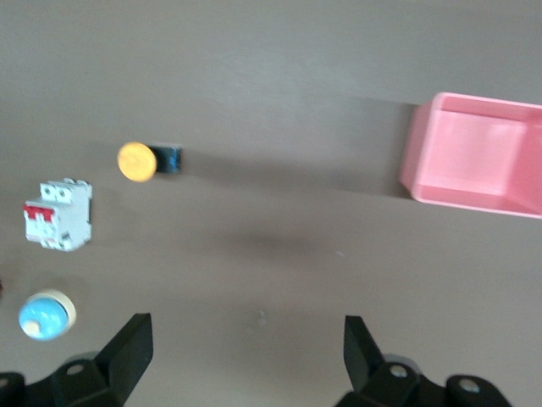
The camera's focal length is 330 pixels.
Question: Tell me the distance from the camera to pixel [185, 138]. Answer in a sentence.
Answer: The distance from the camera to pixel [185, 138] comes out to 40.1 cm.

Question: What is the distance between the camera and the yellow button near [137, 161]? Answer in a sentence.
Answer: The z-distance from the camera to the yellow button near [137, 161] is 32.9 cm.

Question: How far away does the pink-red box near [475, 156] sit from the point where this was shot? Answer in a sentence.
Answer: Along the camera's viewing axis, the pink-red box near [475, 156] is 39.4 cm out.

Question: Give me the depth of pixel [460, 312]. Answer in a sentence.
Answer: The image puts pixel [460, 312] at a depth of 44.4 cm.

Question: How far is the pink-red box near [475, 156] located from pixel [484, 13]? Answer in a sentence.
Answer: In the real scene, the pink-red box near [475, 156] and pixel [484, 13] are separated by 15.8 cm, point to point.

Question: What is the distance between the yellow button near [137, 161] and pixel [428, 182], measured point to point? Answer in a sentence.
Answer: distance from the yellow button near [137, 161] to pixel [428, 182] is roughly 33.8 cm

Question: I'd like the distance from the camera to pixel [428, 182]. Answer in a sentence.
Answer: The depth of pixel [428, 182] is 40.3 cm.

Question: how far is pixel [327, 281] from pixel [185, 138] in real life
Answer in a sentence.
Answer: distance from pixel [185, 138] to pixel [327, 281] is roughly 26.0 cm

